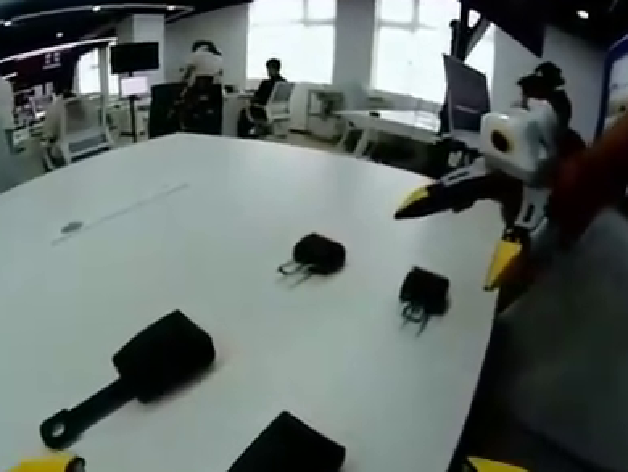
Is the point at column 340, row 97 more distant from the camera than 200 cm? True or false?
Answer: True.
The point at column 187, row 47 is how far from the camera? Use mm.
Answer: Approximately 5613 mm.
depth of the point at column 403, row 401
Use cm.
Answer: I'd say 23.5 cm.
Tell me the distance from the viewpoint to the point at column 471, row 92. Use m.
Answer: The depth is 0.919 m.
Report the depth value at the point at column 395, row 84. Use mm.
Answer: The depth is 4404 mm.
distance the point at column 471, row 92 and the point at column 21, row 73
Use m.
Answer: Roughly 7.165 m.
